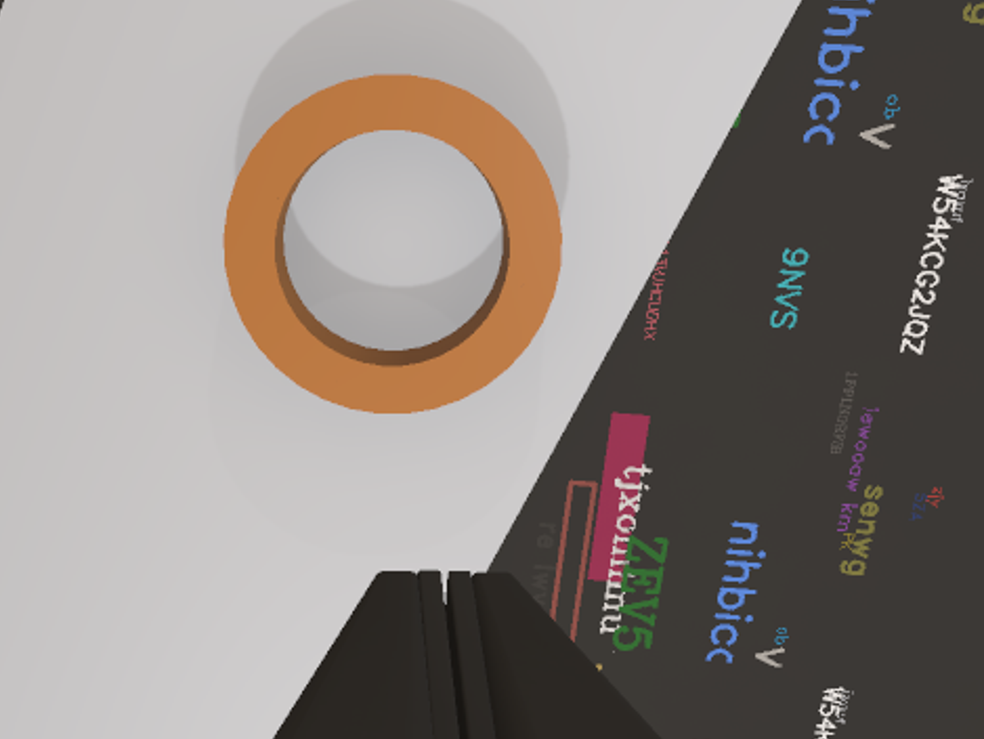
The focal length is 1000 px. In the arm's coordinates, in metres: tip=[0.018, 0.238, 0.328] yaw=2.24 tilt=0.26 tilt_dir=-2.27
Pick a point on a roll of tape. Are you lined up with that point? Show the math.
Roll of tape: at (330, 351)
Going straight down, the gripper lands at: (418, 267)
Gap right in the image ≈ -0.029 m
Gap up in the image ≈ -0.025 m
Image right, in the arm's axes = (cos(yaw), sin(yaw)) = (cos(2.24), sin(2.24)) = (-0.620, 0.784)
Image up, in the arm's axes = (-sin(yaw), cos(yaw)) = (-0.784, -0.620)
Move = gap right × image right + gap up × image up = -0.029 × (-0.620, 0.784) + (-0.025) × (-0.784, -0.620) = (0.038, -0.007) m
Goal = tip + move = (0.018, 0.238) + (0.038, -0.007) = (0.056, 0.231) m
Distance to move = √(0.038² + (-0.007)²) = 0.039 m
Lined up (within 0.02 m)? 0.039 ≥ 0.02, so no
